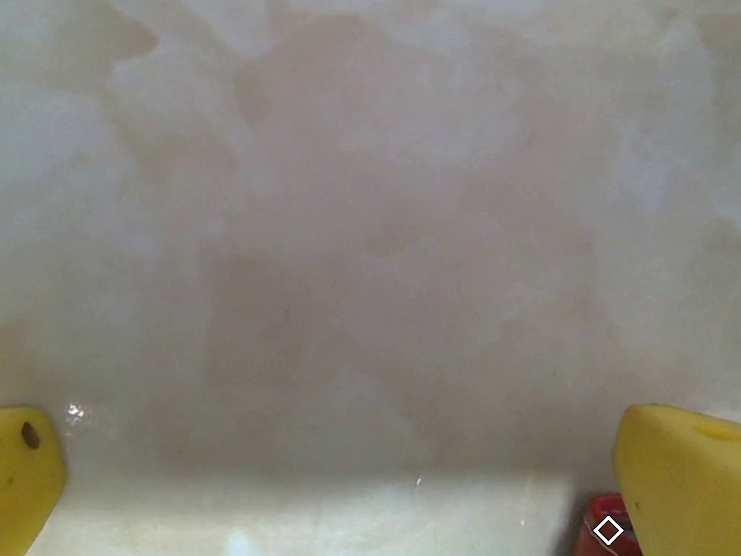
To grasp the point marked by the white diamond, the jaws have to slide right.
